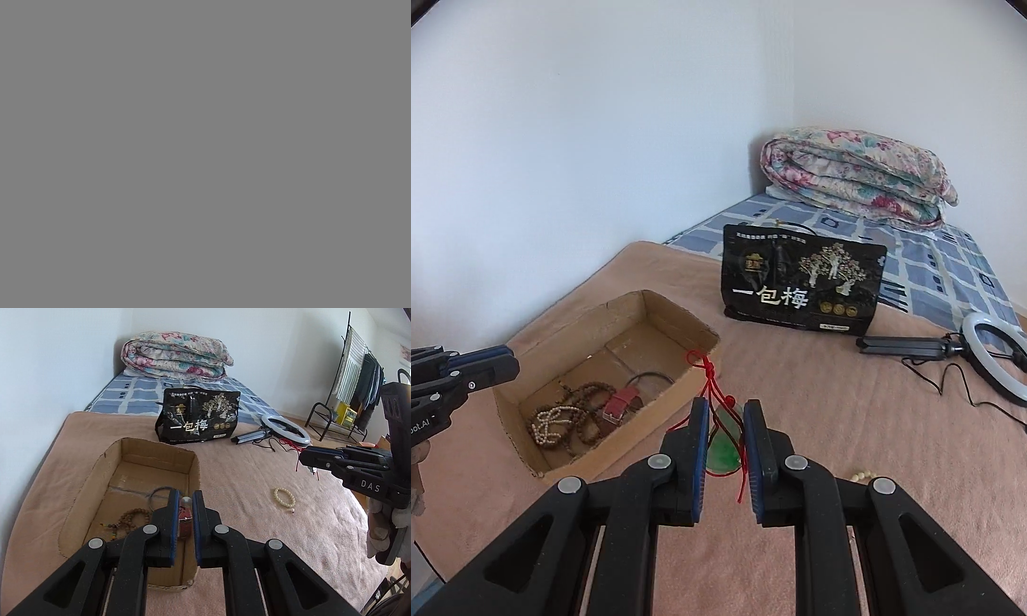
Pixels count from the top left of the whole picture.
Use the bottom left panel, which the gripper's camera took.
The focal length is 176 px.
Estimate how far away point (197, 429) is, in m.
0.47
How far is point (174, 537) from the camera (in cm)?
7.7
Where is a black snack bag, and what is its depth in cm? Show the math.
Pixel: (198, 422)
Edges: (195, 442), (199, 387)
Size in pixels = √((199 − 195)² + (442 − 387)²) = 55 px
True size ≈ 14.9 cm
Distance = focal length × true size / size in pixels = 176 × 14.9 / 55 = 47.7 cm
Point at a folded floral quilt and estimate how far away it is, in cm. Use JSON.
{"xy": [178, 357], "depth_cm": 100.9}
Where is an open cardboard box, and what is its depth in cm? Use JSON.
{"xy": [127, 453], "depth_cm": 36.5}
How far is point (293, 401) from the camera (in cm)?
181.6
